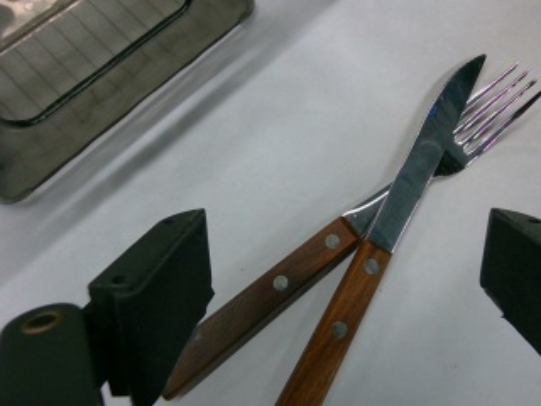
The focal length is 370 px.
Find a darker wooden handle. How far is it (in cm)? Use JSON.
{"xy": [306, 388], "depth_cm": 14.0}
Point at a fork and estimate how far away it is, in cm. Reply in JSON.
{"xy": [224, 332], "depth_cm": 14.3}
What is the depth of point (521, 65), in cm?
18.4
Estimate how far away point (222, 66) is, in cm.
17.7
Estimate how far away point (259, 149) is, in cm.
16.9
